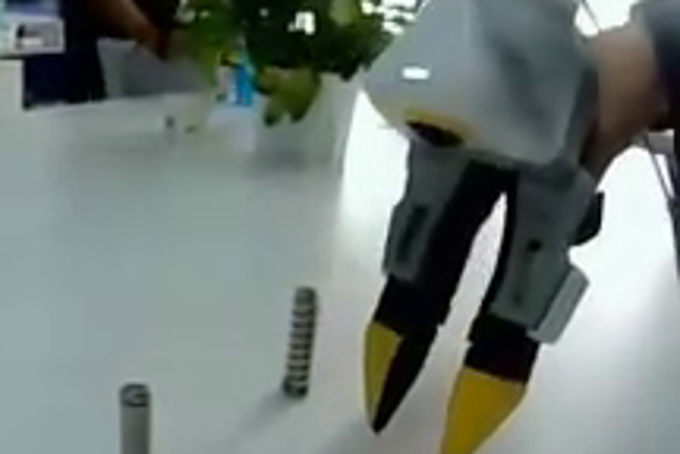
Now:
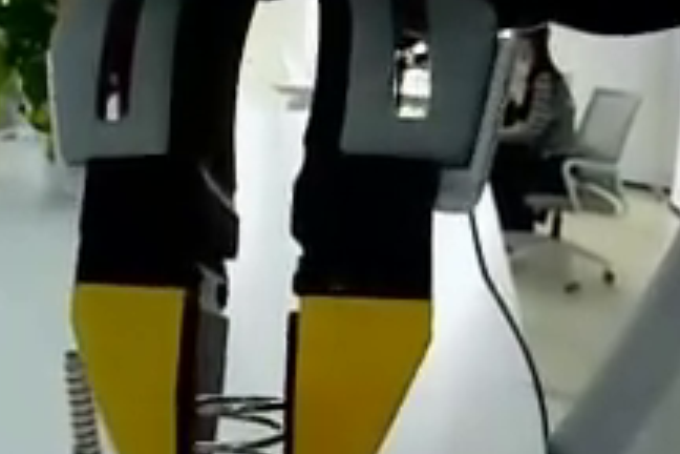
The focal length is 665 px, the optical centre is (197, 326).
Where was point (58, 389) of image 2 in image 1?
[281, 324]
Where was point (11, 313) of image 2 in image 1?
[221, 254]
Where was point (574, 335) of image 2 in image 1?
out of view
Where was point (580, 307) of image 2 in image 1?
out of view
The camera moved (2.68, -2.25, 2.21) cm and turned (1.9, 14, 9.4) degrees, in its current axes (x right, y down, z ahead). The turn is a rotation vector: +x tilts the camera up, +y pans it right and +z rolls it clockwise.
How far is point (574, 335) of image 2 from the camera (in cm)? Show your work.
Match in image 1: out of view, so can't triangulate
Depth by eye ≈ 210.0 cm
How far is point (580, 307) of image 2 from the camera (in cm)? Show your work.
Match in image 1: out of view, so can't triangulate
Depth by eye ≈ 233.1 cm
